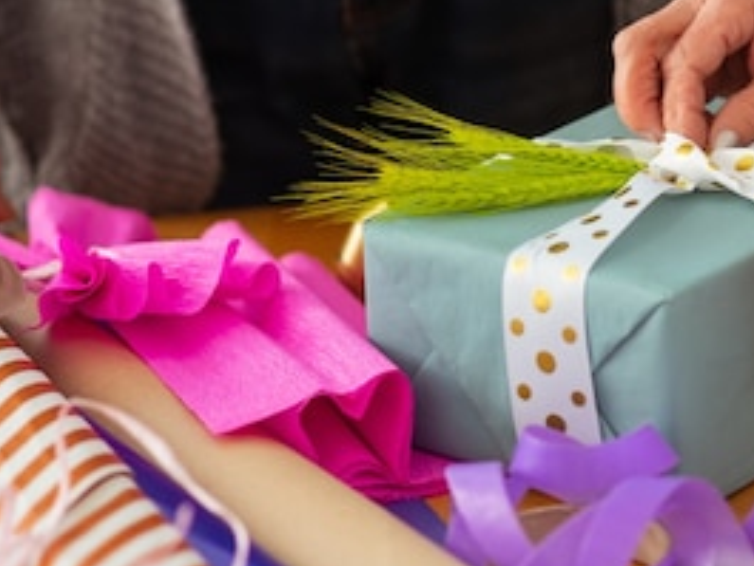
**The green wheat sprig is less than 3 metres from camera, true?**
yes

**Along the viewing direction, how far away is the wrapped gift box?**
about 1.39 metres

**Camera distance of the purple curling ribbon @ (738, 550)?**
about 1.34 metres

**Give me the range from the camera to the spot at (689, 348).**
about 1.40 metres

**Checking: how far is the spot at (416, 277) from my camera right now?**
about 1.46 metres

